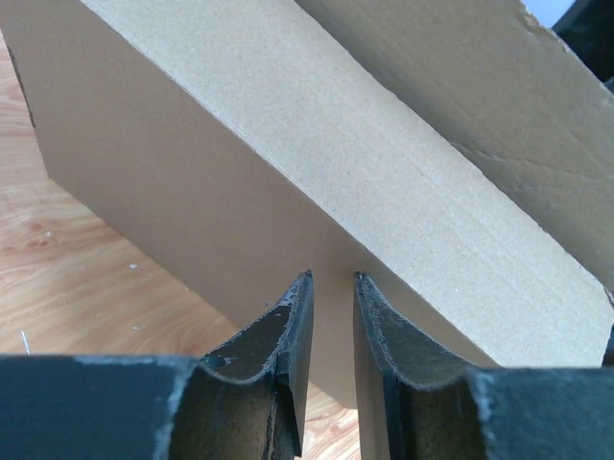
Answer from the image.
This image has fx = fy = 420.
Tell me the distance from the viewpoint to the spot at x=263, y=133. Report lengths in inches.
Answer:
5.1 in.
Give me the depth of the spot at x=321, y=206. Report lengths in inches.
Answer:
5.1 in.
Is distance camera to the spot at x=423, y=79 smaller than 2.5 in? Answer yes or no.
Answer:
No.
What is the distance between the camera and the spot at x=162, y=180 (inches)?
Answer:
7.1 in.
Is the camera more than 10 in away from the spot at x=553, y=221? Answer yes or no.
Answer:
No.
